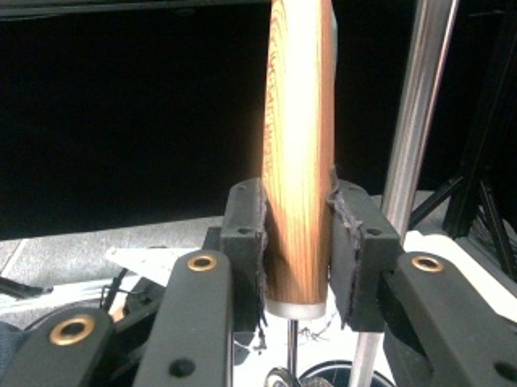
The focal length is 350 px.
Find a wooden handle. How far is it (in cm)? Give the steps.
Pixel: (301, 57)
Opposite edges: (264, 158), (332, 160)
Size in the image = √((332 - 264)² + (160 - 158)²) = 68 px
True size ≈ 2.0 cm
Depth = focal length · true size / size in the image = 350 · 2.0 / 68 = 10.3 cm
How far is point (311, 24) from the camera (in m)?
0.098
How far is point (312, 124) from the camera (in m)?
0.097
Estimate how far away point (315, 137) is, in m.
0.097
